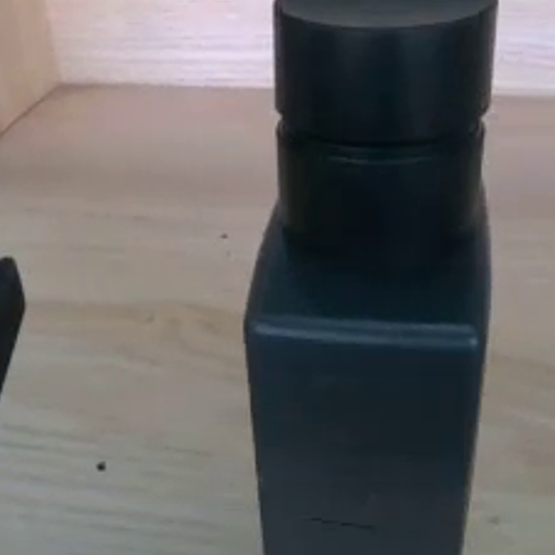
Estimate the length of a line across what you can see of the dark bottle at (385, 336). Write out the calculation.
Physical size ~ 3.0 cm
Edge pixels: (245, 330), (486, 342)
Size in the image = sqrt((486 - 245)**2 + (342 - 330)**2) = 241 px
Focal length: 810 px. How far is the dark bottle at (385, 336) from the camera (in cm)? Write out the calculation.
Distance = focal length * physical size / size in the image = 810 * 3.0 / 241 = 10.1 cm
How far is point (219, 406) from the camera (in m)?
0.23
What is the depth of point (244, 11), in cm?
41.1
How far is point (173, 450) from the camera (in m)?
0.22
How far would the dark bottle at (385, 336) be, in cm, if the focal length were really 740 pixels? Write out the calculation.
Distance = focal length * physical size / size in the image = 740 * 3.0 / 241 = 9.2 cm
